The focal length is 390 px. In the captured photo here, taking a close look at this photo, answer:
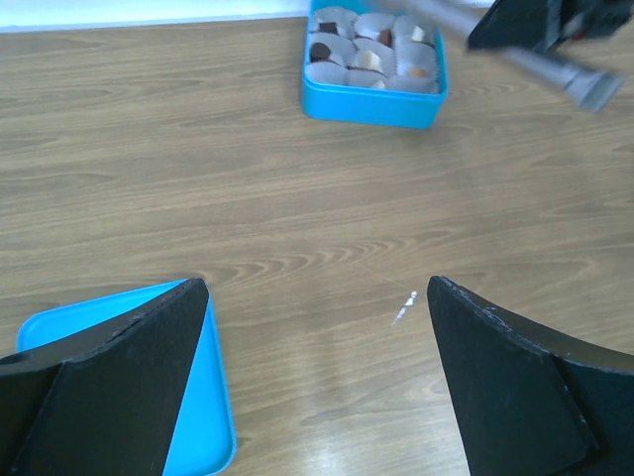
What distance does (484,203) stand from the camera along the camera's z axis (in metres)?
0.490

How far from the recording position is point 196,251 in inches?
17.09

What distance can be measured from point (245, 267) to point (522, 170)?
15.19 inches

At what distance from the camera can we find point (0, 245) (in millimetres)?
421

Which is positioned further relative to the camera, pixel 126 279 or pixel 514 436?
pixel 126 279

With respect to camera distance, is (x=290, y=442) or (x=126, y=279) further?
(x=126, y=279)

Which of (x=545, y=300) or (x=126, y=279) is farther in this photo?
(x=545, y=300)

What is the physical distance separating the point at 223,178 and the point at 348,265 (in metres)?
0.186

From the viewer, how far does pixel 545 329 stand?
0.304 ft

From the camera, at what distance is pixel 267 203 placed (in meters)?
0.465

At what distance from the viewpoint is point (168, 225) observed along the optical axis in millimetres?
444

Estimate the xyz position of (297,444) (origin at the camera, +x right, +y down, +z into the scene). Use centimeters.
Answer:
(-2.2, 19.4, 36.6)

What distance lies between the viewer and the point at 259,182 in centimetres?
47.6

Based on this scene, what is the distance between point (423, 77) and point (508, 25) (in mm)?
248

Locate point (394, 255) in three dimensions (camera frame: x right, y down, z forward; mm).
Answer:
(87, 17, 452)

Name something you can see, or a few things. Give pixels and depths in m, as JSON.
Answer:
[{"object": "small white scrap", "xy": [404, 307], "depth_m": 0.428}, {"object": "teal lid", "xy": [193, 397], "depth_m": 0.372}]

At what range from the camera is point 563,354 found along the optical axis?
73 millimetres

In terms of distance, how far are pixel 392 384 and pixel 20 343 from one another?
0.372 metres
